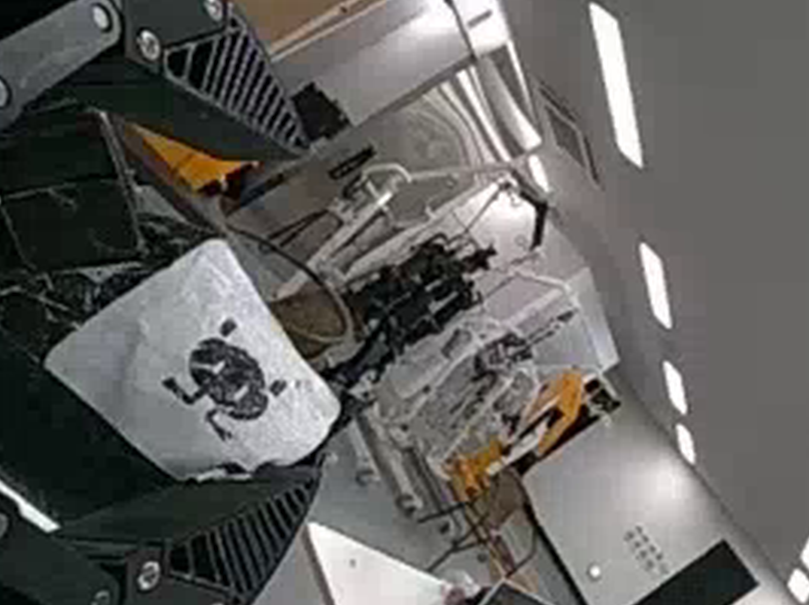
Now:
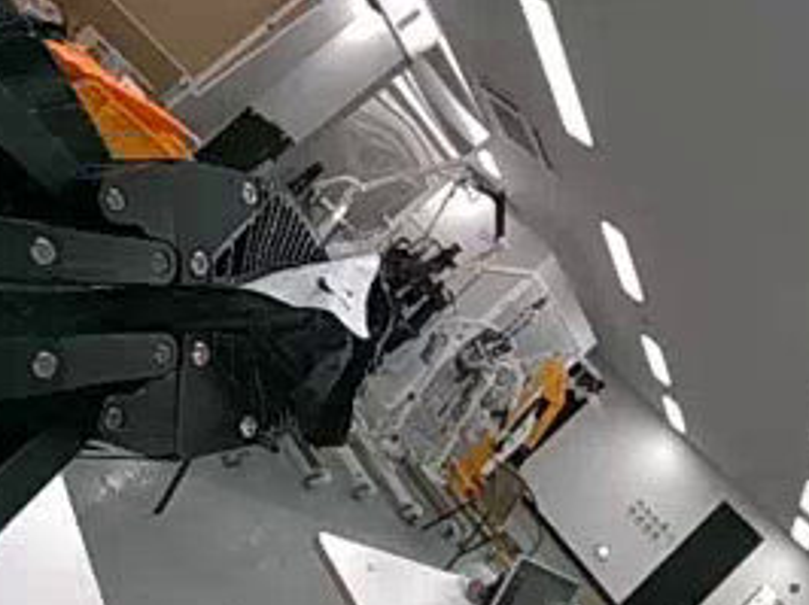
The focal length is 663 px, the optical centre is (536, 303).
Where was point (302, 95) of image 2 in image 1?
[366, 79]
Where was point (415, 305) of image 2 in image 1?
[442, 301]
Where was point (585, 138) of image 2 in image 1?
[636, 159]
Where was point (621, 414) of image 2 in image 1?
[633, 437]
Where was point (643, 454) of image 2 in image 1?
[649, 480]
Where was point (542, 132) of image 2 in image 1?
[594, 146]
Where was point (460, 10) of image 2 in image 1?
[533, 17]
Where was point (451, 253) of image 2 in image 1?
[486, 255]
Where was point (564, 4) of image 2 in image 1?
[632, 22]
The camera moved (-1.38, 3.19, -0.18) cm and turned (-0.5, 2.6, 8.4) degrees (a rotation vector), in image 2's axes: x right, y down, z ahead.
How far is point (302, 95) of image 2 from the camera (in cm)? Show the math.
In image 1: (366, 79)
Lens distortion: small
Corrected for the turn = (366, 79) rotated by (0.5, -2.6, -8.4) degrees = (301, 99)
Disparity in y = 99 - 95 = 4 px, too small to triangulate
Depth: about 534.8 cm
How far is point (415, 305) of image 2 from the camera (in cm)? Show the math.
In image 1: (442, 301)
Lens distortion: small
Corrected for the turn = (442, 301) rotated by (0.5, -2.6, -8.4) degrees = (411, 311)
Disparity in y = 311 - 305 = 6 px, too small to triangulate
Depth: about 340.9 cm
